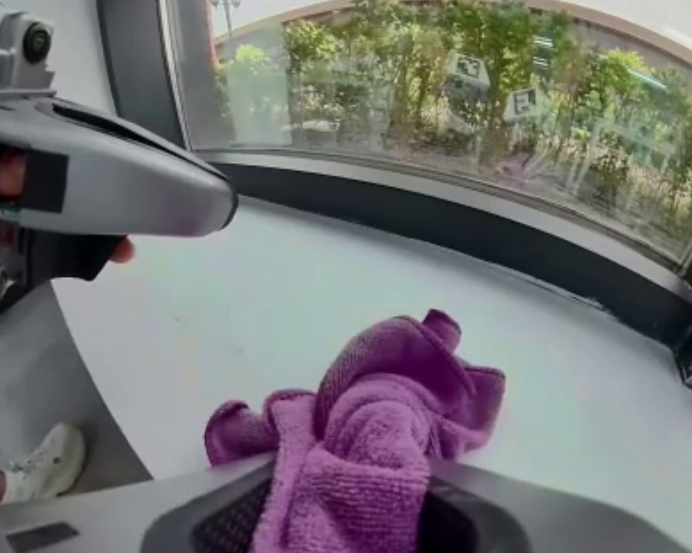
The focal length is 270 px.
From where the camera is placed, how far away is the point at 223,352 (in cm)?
16.9

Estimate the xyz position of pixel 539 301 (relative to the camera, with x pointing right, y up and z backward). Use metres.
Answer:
(0.168, -0.017, -0.205)

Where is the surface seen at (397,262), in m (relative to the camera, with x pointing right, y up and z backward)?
(0.048, 0.014, -0.249)

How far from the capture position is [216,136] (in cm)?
51.5

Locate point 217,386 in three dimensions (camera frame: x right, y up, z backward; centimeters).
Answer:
(-8.0, -6.7, -14.8)

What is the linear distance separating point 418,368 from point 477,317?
103 millimetres

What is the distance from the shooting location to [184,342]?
177 millimetres

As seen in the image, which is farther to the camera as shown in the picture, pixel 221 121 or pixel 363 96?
pixel 221 121

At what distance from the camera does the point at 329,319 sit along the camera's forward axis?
7.60 inches

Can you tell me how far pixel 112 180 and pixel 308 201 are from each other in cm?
28.0

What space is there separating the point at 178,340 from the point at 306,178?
0.758 ft

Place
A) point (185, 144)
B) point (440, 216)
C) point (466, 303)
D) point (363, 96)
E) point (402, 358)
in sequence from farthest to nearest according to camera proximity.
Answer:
point (185, 144)
point (363, 96)
point (440, 216)
point (466, 303)
point (402, 358)

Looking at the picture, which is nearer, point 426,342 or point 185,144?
point 426,342

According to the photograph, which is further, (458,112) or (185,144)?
(185,144)

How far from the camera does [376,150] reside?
35.0cm

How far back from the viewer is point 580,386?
0.138m

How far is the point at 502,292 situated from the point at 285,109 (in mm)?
407

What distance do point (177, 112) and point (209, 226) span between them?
60.1 cm

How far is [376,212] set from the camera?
0.290 m

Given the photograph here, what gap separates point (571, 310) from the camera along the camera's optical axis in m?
0.195

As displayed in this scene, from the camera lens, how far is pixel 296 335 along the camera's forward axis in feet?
0.595

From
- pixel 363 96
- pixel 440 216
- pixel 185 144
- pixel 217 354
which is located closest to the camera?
pixel 217 354

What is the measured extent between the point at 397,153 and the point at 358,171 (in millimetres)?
67
